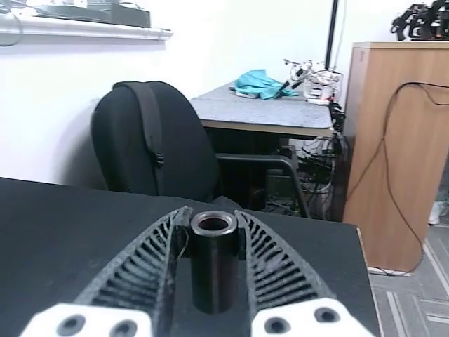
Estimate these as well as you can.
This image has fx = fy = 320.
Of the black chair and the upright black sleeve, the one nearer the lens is the upright black sleeve.
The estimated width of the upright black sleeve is 0.7in.
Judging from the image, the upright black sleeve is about 1.6in long.
